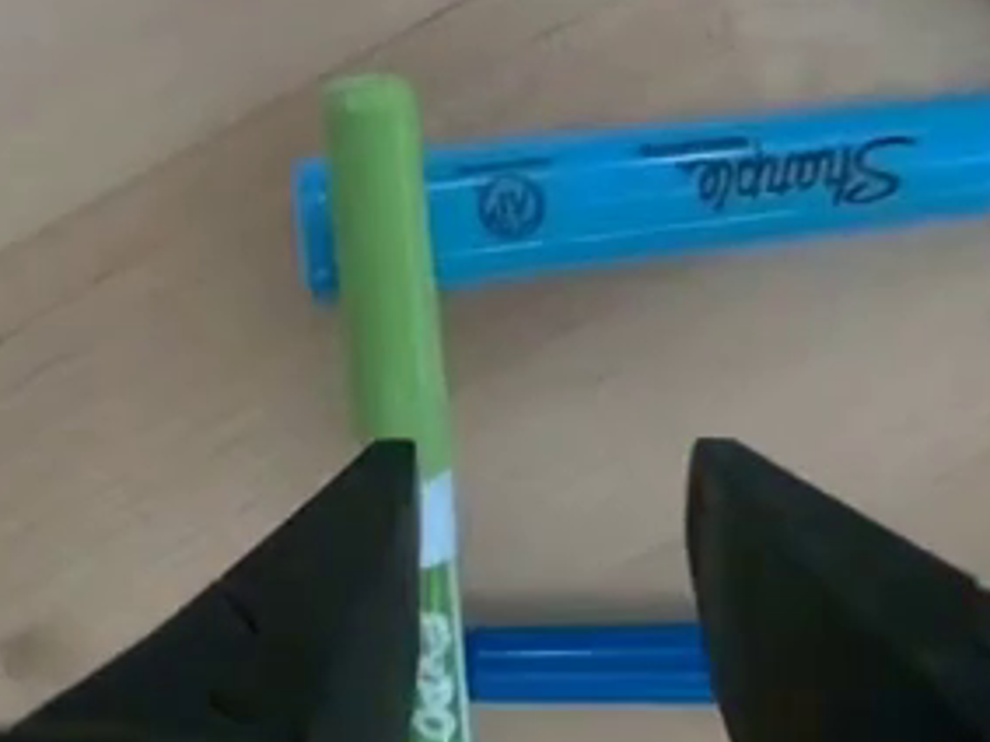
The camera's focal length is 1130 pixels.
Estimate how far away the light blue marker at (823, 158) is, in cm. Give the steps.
Physical span ~ 1.6 cm
Endpoints: (817, 109), (834, 234)
Span in the image = sqrt((834 - 817)**2 + (234 - 109)**2) = 126 px
Depth = focal length * physical span / span in the image = 1130 * 1.6 / 126 = 14.3 cm
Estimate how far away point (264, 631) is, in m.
0.067
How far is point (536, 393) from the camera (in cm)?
16.0
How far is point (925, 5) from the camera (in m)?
0.158
